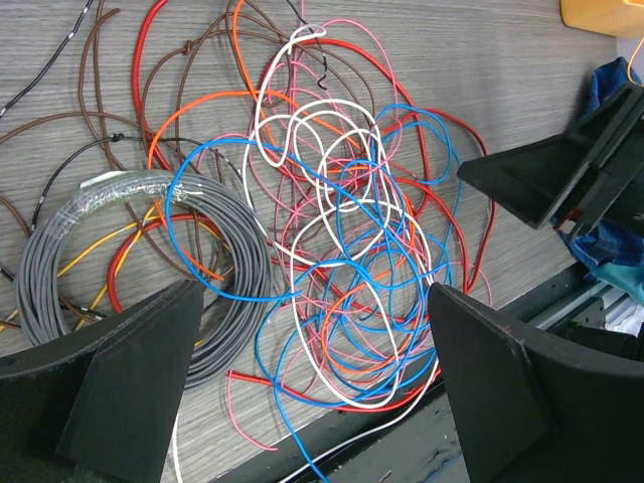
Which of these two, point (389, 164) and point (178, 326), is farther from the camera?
point (389, 164)

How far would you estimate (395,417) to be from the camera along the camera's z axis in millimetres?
316

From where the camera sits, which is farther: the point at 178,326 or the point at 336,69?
the point at 336,69

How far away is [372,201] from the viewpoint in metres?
0.264

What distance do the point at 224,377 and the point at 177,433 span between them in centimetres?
3.8

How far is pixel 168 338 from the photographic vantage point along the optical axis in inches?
4.59

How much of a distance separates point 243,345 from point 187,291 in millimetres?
97

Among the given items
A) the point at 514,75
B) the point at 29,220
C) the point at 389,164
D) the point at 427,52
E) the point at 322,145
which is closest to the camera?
the point at 29,220

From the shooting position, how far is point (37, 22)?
0.182 metres

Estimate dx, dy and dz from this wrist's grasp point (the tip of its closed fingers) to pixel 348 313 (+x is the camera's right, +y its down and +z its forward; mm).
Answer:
(20, 28, 111)

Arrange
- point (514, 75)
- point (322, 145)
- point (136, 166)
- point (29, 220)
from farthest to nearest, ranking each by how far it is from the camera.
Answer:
1. point (514, 75)
2. point (322, 145)
3. point (136, 166)
4. point (29, 220)

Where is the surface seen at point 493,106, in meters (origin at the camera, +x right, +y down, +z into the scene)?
(0.166, -0.133, 0.381)

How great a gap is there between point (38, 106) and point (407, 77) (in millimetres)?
250

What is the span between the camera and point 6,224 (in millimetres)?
176

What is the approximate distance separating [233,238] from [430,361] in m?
0.201

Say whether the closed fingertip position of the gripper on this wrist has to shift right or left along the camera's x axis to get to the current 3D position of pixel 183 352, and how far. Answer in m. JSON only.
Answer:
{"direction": "left", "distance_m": 0.043}

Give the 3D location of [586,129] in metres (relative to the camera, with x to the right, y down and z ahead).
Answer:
(0.167, -0.073, 0.248)

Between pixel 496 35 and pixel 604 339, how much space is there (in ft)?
1.080

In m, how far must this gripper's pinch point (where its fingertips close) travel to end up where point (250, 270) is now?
0.082

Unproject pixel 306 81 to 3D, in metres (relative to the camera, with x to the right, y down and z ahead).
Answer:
(-0.011, -0.108, 0.262)

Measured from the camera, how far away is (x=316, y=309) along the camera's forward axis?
0.880 ft

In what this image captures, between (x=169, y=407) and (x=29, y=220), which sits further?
(x=29, y=220)

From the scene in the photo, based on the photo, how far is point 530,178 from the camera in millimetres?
277

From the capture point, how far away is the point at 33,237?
170 millimetres

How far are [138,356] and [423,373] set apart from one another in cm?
27.4

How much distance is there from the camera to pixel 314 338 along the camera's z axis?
264 mm

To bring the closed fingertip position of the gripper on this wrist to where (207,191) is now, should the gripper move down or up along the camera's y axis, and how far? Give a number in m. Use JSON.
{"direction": "up", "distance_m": 0.045}
